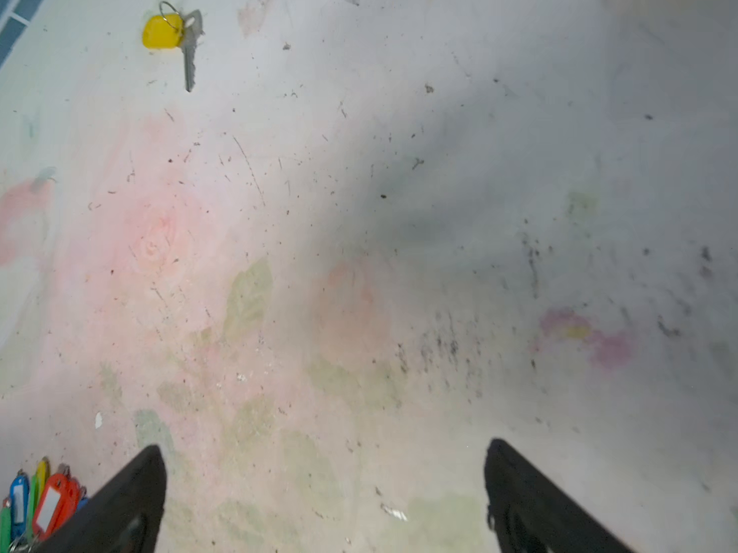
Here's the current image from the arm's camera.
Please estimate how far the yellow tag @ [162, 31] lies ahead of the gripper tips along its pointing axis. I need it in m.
0.234
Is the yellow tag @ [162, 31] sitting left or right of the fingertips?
left
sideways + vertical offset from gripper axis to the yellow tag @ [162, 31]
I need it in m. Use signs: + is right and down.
[-0.113, -0.119]
